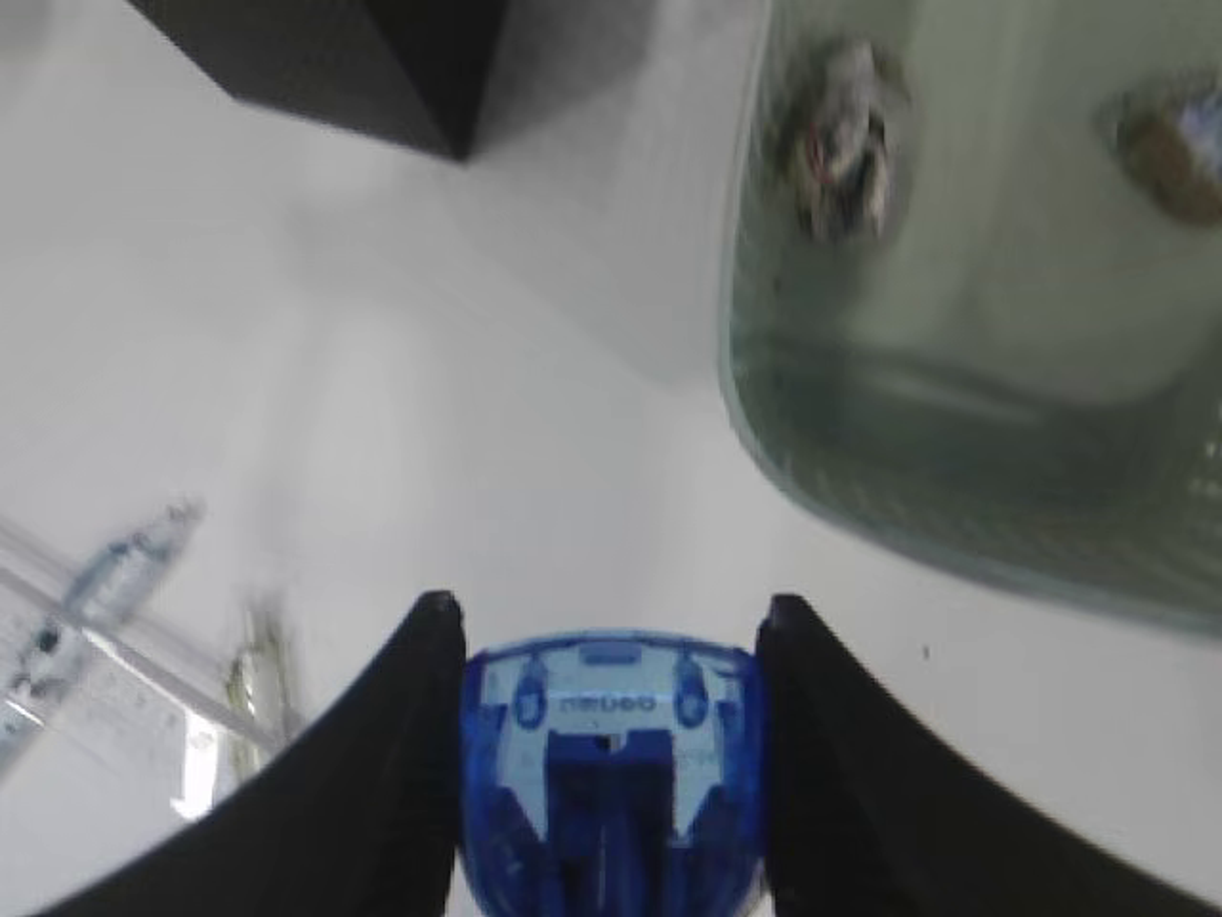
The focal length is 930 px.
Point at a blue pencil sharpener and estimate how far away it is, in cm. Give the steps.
Position in the image: (613, 746)
Endpoints: (464, 774), (758, 774)
Size in pixels = 758 - 464 = 294 px
Actual size ≈ 3.0 cm
Distance from the camera = focal length × actual size / size in pixels = 930 × 3.0 / 294 = 9.5 cm
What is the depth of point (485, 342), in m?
0.270
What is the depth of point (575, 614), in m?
0.266
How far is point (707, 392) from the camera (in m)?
0.266
